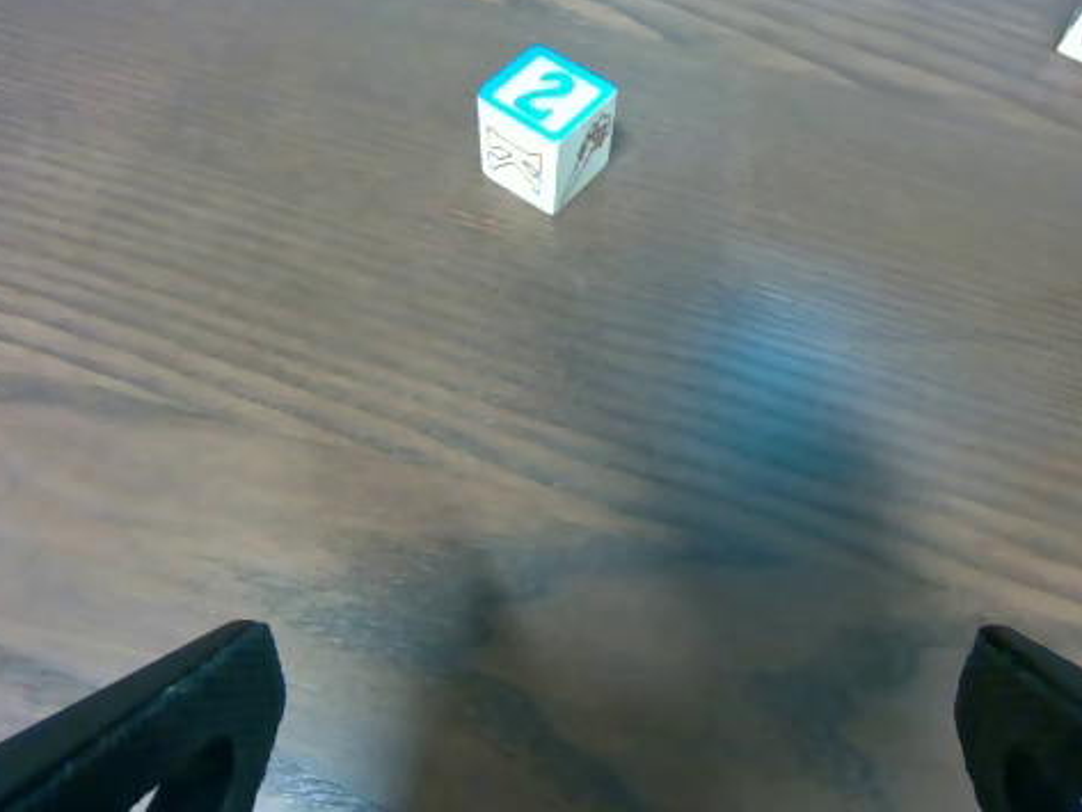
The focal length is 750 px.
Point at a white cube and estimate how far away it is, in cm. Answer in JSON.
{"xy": [545, 104], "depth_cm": 20.6}
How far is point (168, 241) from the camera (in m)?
0.211
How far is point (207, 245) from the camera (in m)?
0.212
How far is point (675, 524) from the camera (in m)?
0.188
